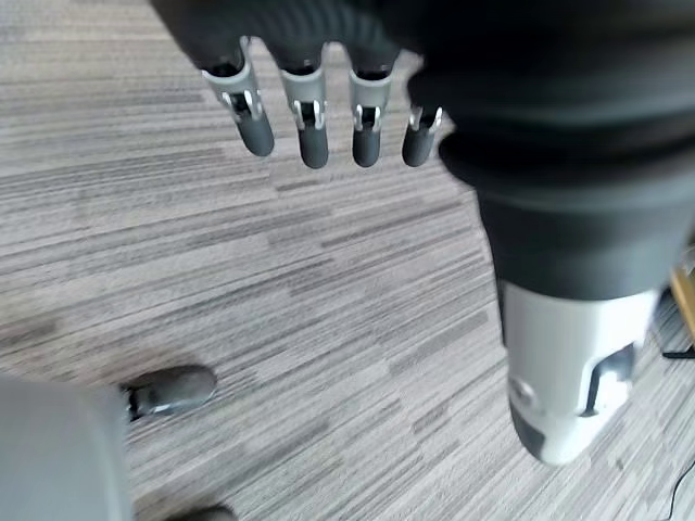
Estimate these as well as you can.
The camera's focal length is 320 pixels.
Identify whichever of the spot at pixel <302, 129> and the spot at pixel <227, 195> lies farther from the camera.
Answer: The spot at pixel <227, 195>
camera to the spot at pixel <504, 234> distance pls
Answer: 6.8 centimeters
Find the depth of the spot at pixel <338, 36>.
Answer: 7.3 centimeters
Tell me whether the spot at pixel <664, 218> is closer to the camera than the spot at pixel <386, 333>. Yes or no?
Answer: Yes
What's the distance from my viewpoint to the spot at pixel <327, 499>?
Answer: 56.8 centimeters
